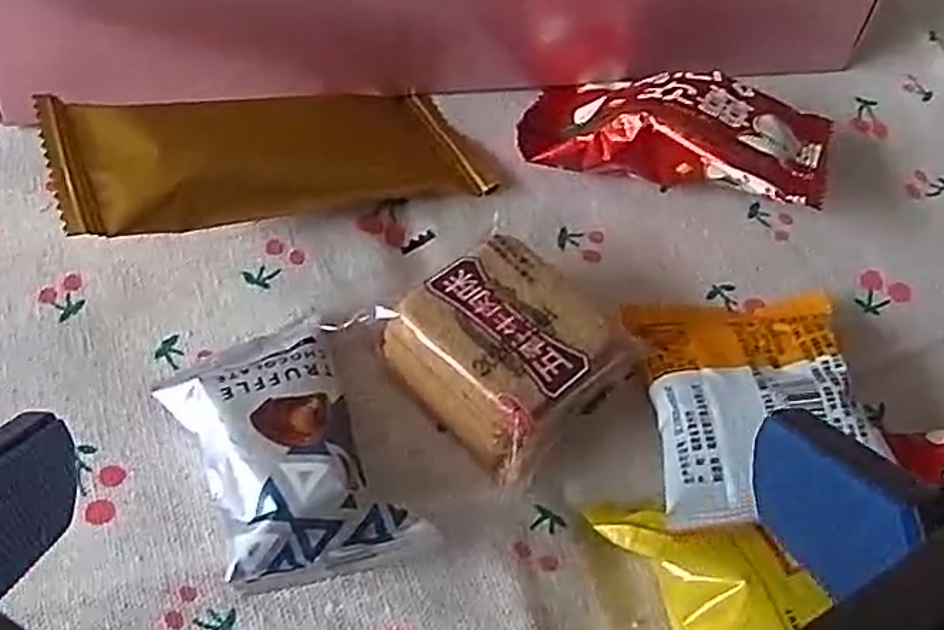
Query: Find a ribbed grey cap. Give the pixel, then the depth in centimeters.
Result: I don't see any ribbed grey cap in this image.
Query: Does the photo show a pink box? Answer yes or no.
Result: yes
Query: Find the gold bar and give the pixel.
Result: (250, 151)
Query: Locate a red packet and estimate the distance from the camera (centimeters).
Result: (685, 132), 24.4 centimeters
Query: Where in the image can you see a silver truffle packet?
Result: (300, 457)
